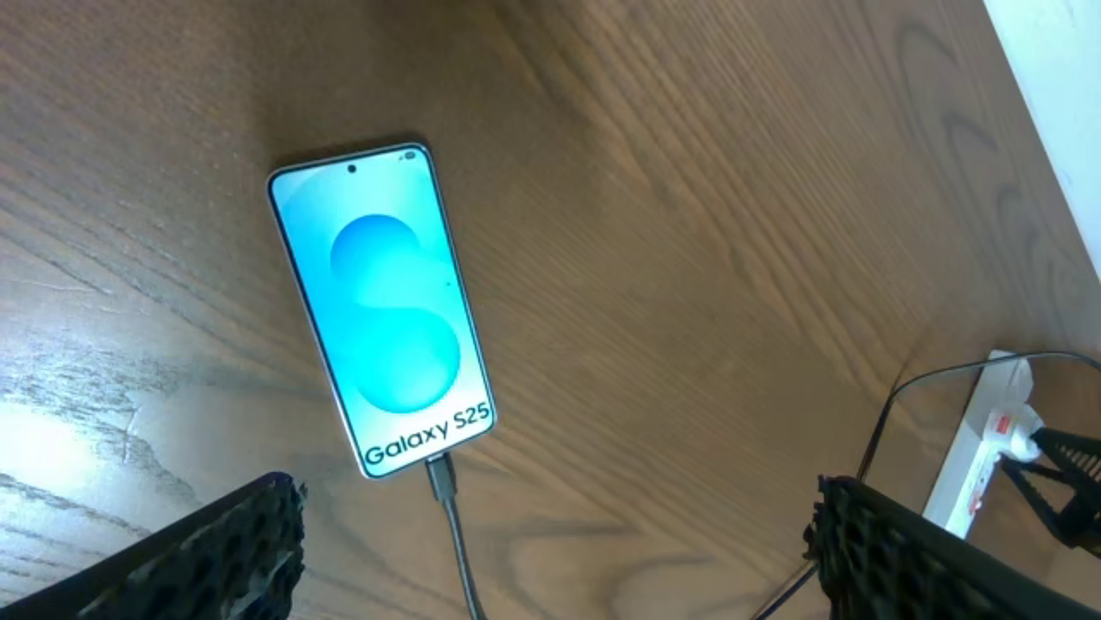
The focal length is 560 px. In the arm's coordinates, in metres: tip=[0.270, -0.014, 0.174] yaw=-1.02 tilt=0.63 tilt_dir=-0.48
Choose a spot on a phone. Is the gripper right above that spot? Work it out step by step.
Phone: at (356, 204)
Where the gripper would land: (337, 336)
Offset right in the image ≈ 0.010 m
Offset up in the image ≈ 0.057 m
Image right, in the arm's axes = (cos(yaw), sin(yaw)) = (cos(-1.02), sin(-1.02)) = (0.523, -0.852)
Image up, in the arm's axes = (-sin(yaw), cos(yaw)) = (0.852, 0.523)
Move = offset right · image right + offset up · image up = 0.010 · (0.523, -0.852) + 0.057 · (0.852, 0.523) = (0.054, 0.021) m
Target = tip + move = (0.270, -0.014) + (0.054, 0.021) = (0.324, 0.007) m
Length of the move = √(0.054² + 0.021²) = 0.058 m
Lined up (within 0.02 m)? 0.058 ≥ 0.02, so no
